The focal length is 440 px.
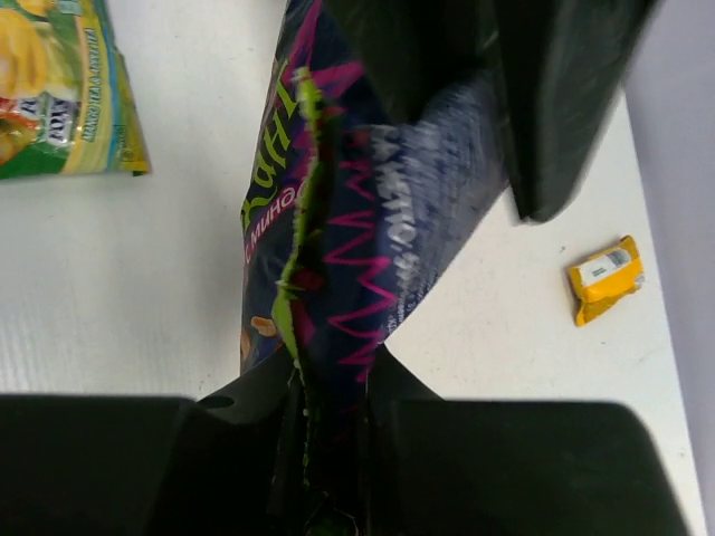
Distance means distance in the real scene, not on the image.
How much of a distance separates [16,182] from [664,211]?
2.088ft

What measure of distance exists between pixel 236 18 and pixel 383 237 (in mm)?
318

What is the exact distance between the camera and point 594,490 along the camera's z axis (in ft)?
0.099

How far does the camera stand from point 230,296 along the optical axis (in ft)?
0.975

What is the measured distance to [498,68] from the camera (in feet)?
0.230

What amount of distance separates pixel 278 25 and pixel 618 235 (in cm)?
42.8

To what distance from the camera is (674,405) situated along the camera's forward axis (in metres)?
0.521

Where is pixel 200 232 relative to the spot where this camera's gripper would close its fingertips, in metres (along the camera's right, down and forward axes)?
(-0.099, -0.045, 0.143)

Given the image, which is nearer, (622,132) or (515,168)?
(515,168)

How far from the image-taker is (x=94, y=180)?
266 millimetres

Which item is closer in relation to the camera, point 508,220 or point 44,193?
point 44,193

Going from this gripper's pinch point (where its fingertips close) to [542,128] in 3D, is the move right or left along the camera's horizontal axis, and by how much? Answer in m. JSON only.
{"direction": "right", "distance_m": 0.037}

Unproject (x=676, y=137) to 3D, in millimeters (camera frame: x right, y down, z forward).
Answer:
(373, -160, 506)

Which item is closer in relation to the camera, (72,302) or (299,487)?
(299,487)

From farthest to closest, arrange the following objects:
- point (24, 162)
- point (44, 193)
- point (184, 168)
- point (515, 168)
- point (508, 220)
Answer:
point (508, 220)
point (184, 168)
point (44, 193)
point (24, 162)
point (515, 168)

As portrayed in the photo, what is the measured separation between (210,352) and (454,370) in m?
0.203

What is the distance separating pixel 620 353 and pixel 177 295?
1.523ft

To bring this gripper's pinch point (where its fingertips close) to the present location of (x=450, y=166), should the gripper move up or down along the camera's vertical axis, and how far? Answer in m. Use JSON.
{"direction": "up", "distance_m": 0.036}

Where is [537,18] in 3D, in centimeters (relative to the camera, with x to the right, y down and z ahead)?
(2.6, -3.6, 6.1)

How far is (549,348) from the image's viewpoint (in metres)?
0.433

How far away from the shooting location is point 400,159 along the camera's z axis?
77 millimetres

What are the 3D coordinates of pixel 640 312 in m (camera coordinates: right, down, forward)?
(0.333, 0.044, 0.510)

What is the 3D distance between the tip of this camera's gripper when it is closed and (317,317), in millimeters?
64

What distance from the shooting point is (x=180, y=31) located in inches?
11.80

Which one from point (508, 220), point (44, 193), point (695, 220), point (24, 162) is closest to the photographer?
point (24, 162)

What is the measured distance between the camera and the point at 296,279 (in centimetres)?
8.7
